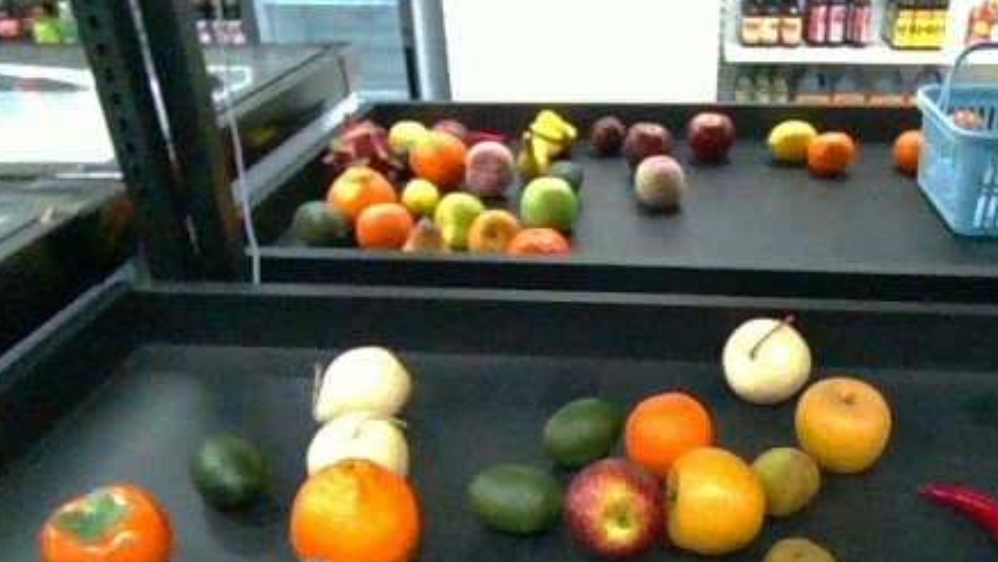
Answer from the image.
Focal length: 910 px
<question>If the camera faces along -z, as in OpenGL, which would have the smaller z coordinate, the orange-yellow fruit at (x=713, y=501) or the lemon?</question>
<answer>The lemon</answer>
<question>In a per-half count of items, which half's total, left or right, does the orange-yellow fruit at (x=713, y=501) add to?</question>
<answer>Right</answer>
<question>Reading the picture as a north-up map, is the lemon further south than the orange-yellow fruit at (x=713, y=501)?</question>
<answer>No</answer>
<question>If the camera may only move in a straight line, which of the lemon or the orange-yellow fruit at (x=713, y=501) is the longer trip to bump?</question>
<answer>The lemon</answer>
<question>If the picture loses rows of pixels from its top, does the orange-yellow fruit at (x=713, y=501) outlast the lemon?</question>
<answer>Yes</answer>
